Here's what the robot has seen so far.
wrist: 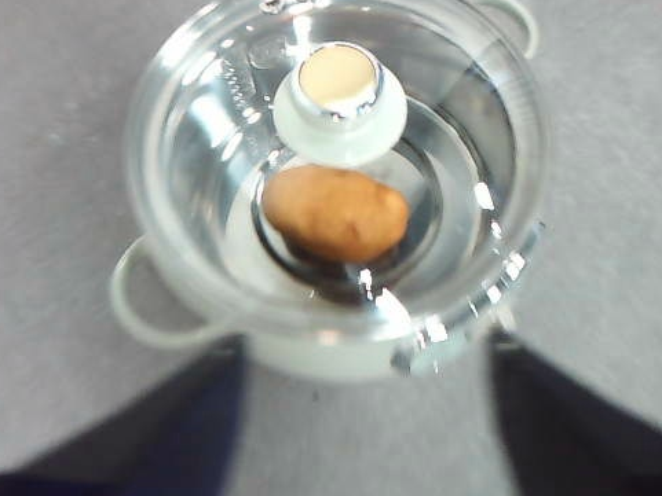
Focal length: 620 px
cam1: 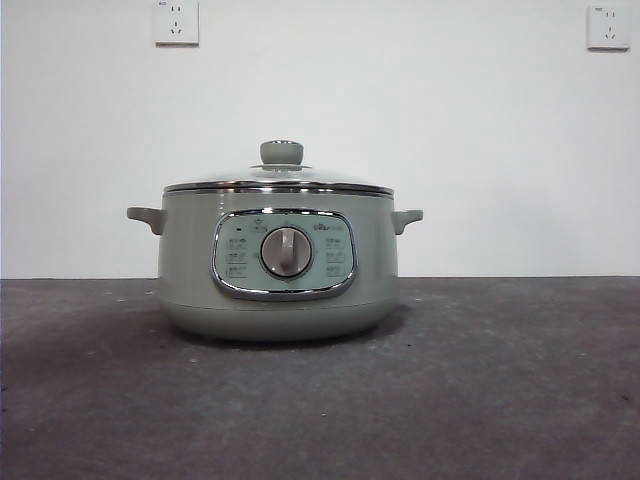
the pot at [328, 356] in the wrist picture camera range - 358 mm.
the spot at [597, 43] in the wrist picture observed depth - 535 mm.
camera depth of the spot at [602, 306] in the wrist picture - 459 mm.
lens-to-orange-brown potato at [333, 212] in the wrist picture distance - 399 mm.
